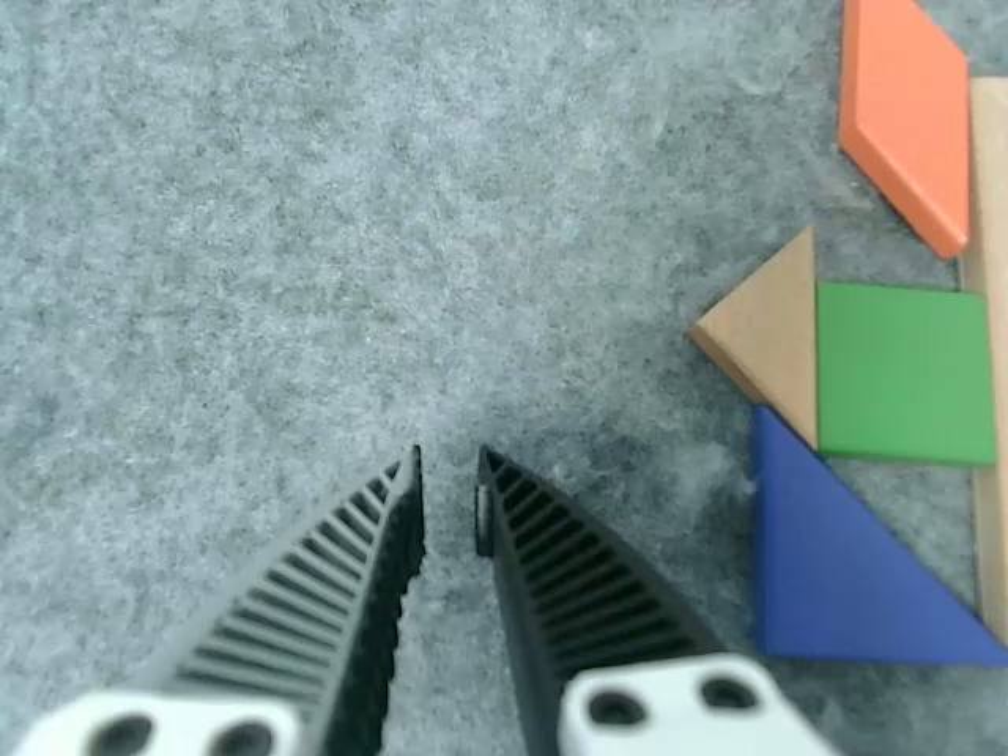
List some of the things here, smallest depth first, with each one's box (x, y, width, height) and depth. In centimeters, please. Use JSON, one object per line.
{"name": "blue triangle block", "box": [753, 406, 255, 260], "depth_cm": 13.5}
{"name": "green square block", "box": [817, 284, 178, 181], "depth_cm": 14.3}
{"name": "wooden triangle block", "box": [690, 227, 127, 222], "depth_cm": 14.6}
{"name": "wooden strip", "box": [961, 79, 47, 564], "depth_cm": 15.1}
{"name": "orange parallelogram block", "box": [839, 0, 131, 258], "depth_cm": 15.6}

